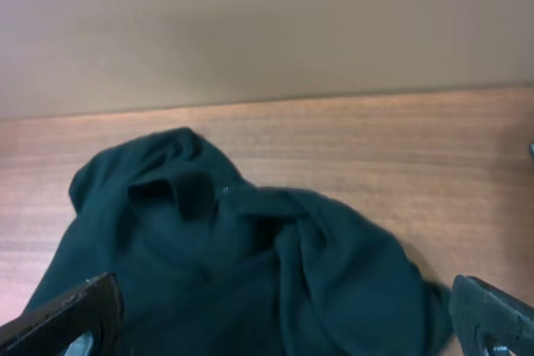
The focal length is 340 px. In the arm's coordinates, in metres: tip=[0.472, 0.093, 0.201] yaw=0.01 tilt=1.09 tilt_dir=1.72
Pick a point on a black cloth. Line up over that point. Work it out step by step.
Black cloth: pixel (260, 273)
Spot straight below the gripper: below the image
Error right in the image ≈ -0.083 m
Error up in the image ≈ 0.077 m
Image right, in the arm's axes = (cos(yaw), sin(yaw)) = (cos(0.01), sin(0.01)) = (1.000, 0.010)
Image up, in the arm's axes = (-sin(yaw), cos(yaw)) = (-0.010, 1.000)
Move = error right × image right + error up × image up = -0.083 × (1.000, 0.010) + 0.077 × (-0.010, 1.000) = (-0.084, 0.076) m
New position = tip + move = (0.472, 0.093) + (-0.084, 0.076) = (0.388, 0.169) m
Length of the move = √((-0.084)² + 0.076²) = 0.113 m
Lined up to begin with (within 0.02 m)? 0.113 ≥ 0.02, so no
